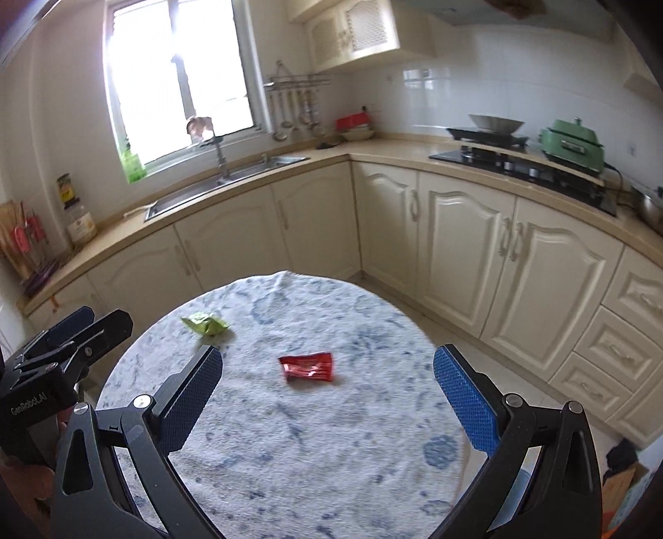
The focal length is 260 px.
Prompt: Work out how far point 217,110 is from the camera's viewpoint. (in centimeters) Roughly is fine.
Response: Around 123 centimeters

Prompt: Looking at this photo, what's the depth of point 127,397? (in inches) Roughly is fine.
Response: Around 11 inches

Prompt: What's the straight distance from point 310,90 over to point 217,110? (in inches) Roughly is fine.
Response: Around 24 inches

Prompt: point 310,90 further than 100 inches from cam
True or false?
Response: False

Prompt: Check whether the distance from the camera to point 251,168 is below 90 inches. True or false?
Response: True

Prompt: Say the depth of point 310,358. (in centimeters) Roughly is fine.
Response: Around 31 centimeters

